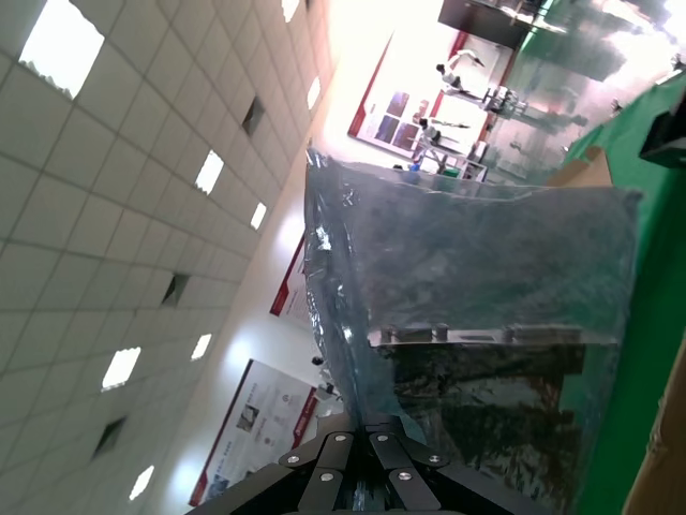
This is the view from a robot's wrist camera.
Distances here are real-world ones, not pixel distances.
[INFO] Euclidean distance the spot at pixel 59,20 to the spot at pixel 16,191: 1.3 metres.
[INFO] Euclidean distance the spot at pixel 58,451 to the spot at pixel 576,106: 6.7 metres.
[INFO] Euclidean distance the spot at pixel 366,70 to the spot at pixel 118,420: 7.5 metres.
[INFO] distance from camera to the spot at pixel 118,420: 5.8 metres.
[INFO] the spot at pixel 16,191 observed depth: 3.1 metres.
[INFO] the spot at pixel 421,149 z-depth: 8.0 metres.
[INFO] the spot at pixel 58,451 distance from lens: 4.8 metres.
[INFO] range to the spot at pixel 366,70: 8.5 metres.
